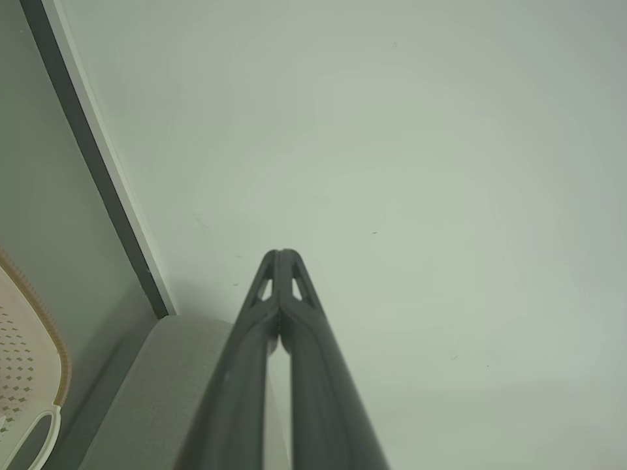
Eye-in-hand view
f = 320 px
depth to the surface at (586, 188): 25.0 inches
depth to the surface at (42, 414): 13.8 inches
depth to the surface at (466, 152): 24.3 inches
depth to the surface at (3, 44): 17.4 inches
